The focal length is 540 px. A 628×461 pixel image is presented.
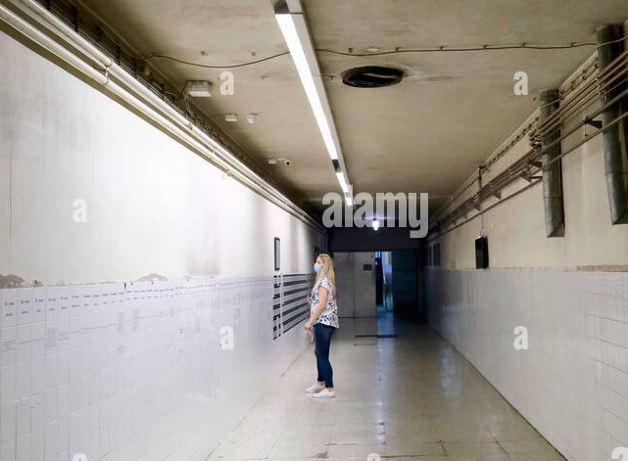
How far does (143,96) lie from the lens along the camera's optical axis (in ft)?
10.9

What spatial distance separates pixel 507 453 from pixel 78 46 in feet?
13.1

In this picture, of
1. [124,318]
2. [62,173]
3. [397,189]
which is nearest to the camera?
[62,173]

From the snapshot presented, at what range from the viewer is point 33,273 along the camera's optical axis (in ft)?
7.71

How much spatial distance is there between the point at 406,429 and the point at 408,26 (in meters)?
3.47

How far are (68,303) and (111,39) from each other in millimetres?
1662

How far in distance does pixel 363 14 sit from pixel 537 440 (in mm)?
3675

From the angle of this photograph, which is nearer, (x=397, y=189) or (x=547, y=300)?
(x=547, y=300)

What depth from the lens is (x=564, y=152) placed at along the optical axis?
13.0 feet

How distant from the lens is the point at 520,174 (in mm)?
4978

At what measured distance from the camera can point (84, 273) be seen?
273cm

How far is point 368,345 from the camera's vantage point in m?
10.4

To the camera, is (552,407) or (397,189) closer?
(552,407)

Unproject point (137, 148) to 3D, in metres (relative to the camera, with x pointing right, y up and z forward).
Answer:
(-1.03, 0.48, 3.41)

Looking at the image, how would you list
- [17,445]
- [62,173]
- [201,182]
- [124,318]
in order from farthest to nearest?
[201,182], [124,318], [62,173], [17,445]

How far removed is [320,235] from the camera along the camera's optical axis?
1388 centimetres

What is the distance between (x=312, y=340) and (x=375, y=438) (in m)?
6.50

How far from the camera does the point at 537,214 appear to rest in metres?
4.77

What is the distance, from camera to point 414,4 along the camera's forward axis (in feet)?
9.58

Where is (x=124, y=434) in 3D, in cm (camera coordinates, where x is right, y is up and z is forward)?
(-100, -111, 301)

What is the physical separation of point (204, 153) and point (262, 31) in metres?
1.53

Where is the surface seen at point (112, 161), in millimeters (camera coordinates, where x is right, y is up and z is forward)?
(-1060, 361, 3078)

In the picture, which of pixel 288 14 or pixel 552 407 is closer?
pixel 288 14
